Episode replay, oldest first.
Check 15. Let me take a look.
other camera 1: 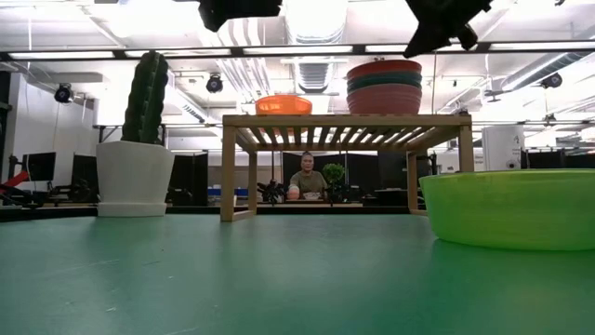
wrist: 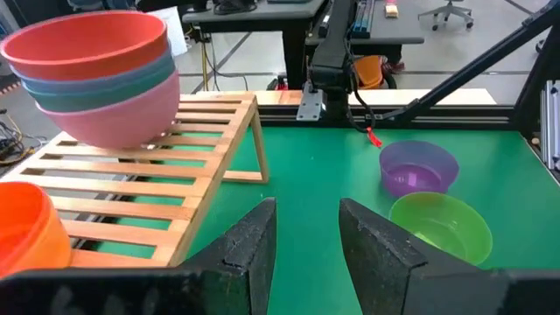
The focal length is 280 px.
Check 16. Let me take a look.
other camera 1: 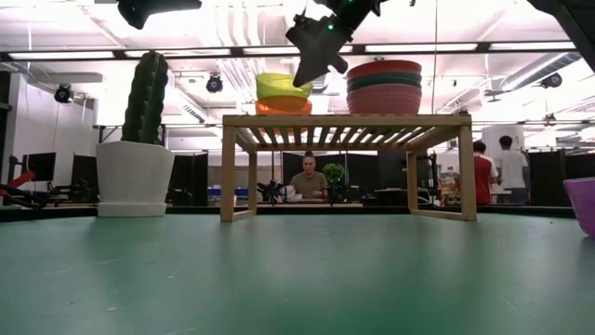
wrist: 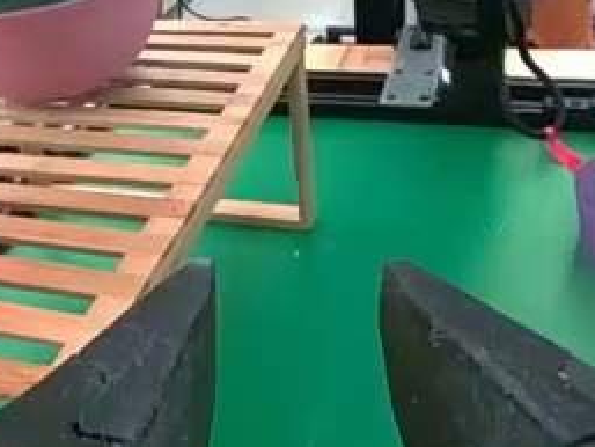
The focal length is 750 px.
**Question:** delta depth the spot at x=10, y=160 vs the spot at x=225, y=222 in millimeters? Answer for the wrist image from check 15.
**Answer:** 1691

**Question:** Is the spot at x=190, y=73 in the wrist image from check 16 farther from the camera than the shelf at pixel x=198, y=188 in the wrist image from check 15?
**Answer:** Yes.

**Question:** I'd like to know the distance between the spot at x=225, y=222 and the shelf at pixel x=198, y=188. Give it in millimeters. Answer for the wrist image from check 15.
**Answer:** 191

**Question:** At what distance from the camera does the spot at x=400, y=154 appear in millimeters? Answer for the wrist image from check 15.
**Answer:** 504

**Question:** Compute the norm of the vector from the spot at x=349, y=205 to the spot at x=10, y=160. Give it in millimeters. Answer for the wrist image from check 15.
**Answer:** 2939

